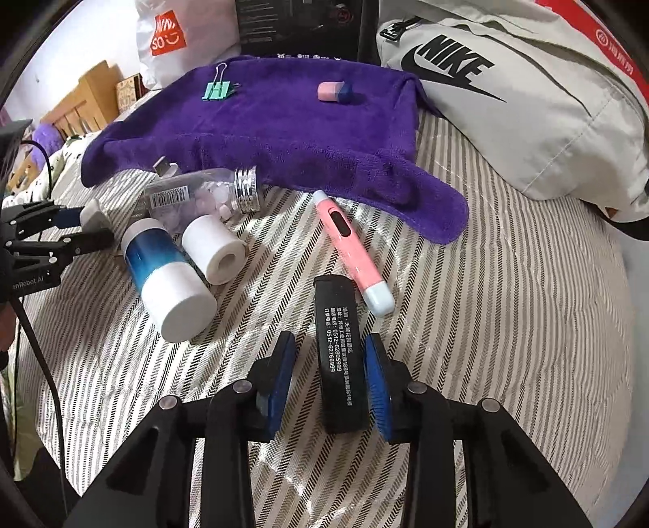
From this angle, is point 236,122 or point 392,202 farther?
point 236,122

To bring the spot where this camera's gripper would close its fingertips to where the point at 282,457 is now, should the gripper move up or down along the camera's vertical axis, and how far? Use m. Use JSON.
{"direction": "down", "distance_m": 0.053}

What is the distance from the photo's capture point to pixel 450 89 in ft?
0.590

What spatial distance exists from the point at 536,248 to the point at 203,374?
0.844ft

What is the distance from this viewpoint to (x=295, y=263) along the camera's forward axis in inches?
5.72

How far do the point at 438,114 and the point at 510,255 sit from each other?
193 millimetres

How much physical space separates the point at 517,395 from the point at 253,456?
0.513 feet

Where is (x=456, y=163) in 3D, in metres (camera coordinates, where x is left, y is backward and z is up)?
(-0.118, -0.194, 0.105)

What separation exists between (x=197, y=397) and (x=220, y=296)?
0.060 m

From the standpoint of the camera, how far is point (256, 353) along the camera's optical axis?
0.399 ft

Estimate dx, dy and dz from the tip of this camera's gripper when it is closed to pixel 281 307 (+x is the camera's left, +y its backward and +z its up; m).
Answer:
(0.028, -0.004, 0.019)

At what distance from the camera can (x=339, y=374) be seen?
0.352 feet

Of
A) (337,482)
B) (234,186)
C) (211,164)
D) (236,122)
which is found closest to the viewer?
(337,482)

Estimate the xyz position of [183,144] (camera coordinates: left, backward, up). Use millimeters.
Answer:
(113, -149, 102)

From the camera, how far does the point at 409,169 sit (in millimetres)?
125

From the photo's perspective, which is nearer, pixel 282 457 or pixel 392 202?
pixel 282 457

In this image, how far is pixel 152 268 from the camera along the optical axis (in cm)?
10.5

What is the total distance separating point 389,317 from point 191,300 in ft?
0.333

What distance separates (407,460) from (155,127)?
1.348 ft

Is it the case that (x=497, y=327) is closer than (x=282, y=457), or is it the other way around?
(x=282, y=457)

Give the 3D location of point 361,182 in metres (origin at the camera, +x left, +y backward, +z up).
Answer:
(-0.019, -0.144, 0.057)

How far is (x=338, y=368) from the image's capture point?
0.108m

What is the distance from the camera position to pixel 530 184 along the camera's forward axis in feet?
0.555

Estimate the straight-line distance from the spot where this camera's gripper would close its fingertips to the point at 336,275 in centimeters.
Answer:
3.7

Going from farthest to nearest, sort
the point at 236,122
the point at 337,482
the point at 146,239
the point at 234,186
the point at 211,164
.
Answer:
the point at 236,122 > the point at 211,164 > the point at 234,186 > the point at 146,239 > the point at 337,482

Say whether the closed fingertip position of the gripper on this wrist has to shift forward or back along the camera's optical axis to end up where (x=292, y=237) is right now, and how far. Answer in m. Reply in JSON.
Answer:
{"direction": "forward", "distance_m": 0.024}

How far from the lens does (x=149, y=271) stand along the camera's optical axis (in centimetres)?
10.3
